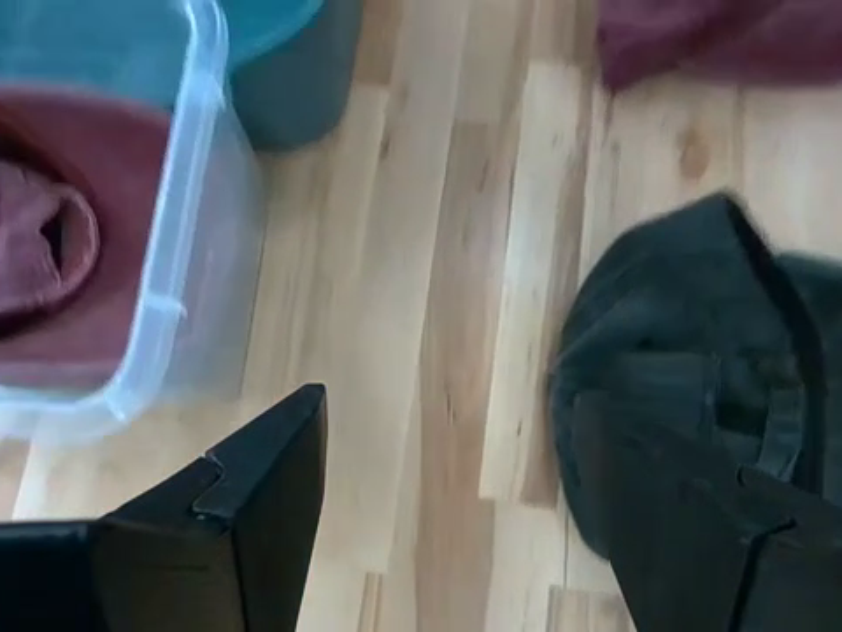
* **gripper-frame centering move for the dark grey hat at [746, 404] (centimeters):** right: 17.4, down: 9.7
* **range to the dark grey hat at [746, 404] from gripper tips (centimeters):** 27.2
